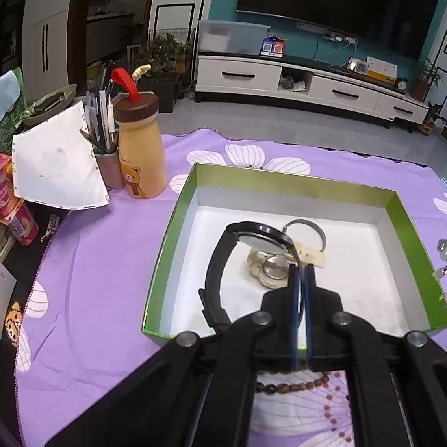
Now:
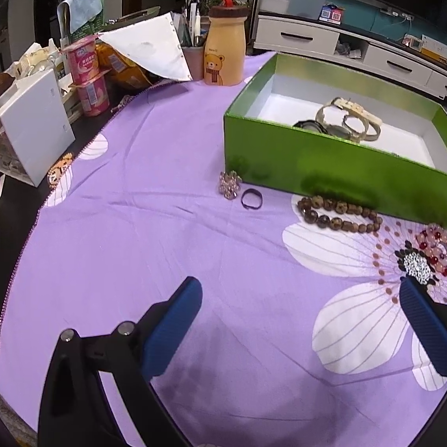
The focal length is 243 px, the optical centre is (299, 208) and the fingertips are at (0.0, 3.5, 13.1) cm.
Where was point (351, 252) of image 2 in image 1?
[302, 411]
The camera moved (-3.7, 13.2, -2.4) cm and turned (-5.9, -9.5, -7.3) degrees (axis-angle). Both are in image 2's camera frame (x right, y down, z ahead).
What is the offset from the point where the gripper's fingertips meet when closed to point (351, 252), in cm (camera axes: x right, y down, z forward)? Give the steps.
Match in image 1: (302, 411)
Lens distortion: too large to triangulate
Depth by eye ~ 20.8 cm
Right of the camera ~ 4.6 cm
Down from the camera ~ 3.9 cm
From the fingertips = (right, down, depth) - fingertips = (4.6, 3.9, 20.8) - (0.0, 3.5, 13.1) = (4.6, 0.4, 7.7) cm
Would the fingertips close on that exact spot? no
